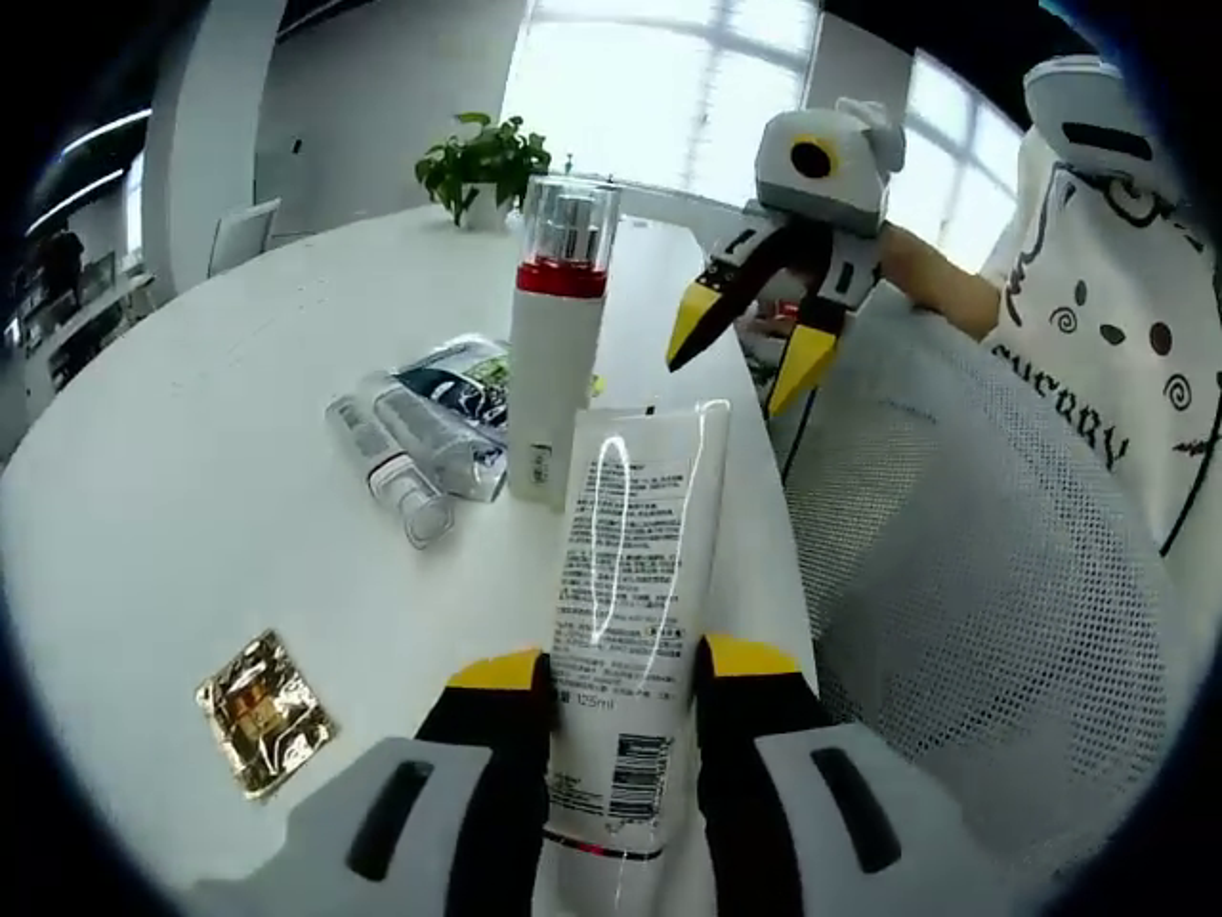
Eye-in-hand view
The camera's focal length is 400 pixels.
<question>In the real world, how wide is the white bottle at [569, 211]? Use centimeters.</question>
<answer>Best guess: 4 cm.</answer>
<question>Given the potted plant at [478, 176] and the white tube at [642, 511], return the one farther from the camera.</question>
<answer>That's the potted plant.</answer>
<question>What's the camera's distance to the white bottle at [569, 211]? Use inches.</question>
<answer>Roughly 5 in from the viewpoint.</answer>
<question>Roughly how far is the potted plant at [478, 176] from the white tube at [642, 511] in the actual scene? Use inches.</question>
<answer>The distance is about 40 in.</answer>
